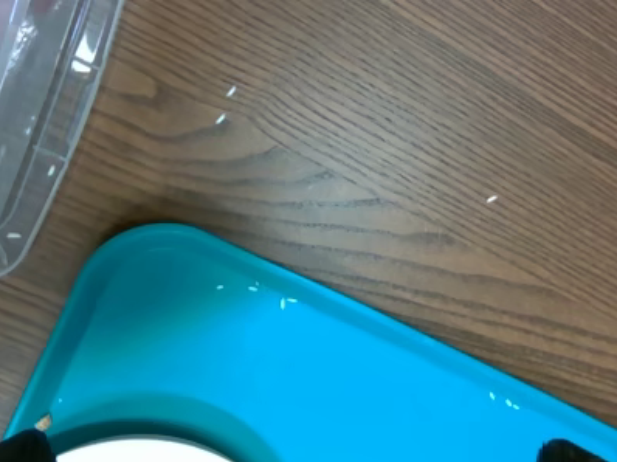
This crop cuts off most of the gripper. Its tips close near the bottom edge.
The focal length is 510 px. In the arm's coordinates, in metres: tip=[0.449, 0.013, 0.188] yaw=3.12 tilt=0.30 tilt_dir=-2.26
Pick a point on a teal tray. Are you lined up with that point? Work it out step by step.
Teal tray: pixel (210, 351)
Where the gripper would land: (229, 268)
Offset right in the image ≈ -0.013 m
Offset up in the image ≈ -0.048 m
Image right, in the arm's axes = (cos(yaw), sin(yaw)) = (cos(3.12), sin(3.12)) = (-1.000, 0.022)
Image up, in the arm's axes = (-sin(yaw), cos(yaw)) = (-0.022, -1.000)
Move = offset right * image right + offset up * image up = -0.013 * (-1.000, 0.022) + (-0.048) * (-0.022, -1.000) = (0.014, 0.048) m
New position = tip + move = (0.449, 0.013) + (0.014, 0.048) = (0.463, 0.061) m
Length of the move = sqrt(0.014^2 + 0.048^2) = 0.050 m
Lined up (within 0.02 m)? 0.050 >= 0.02, so no
